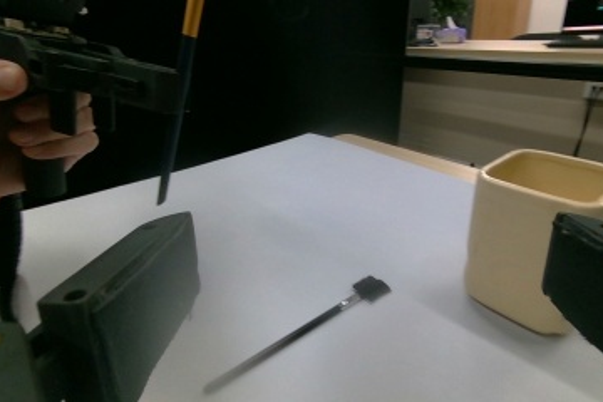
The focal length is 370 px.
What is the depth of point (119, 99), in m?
0.207
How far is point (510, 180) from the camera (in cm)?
29.4
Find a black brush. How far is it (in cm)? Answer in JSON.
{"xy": [371, 288], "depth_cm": 31.5}
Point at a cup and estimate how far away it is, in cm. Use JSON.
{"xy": [515, 205], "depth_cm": 23.7}
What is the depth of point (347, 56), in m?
1.426
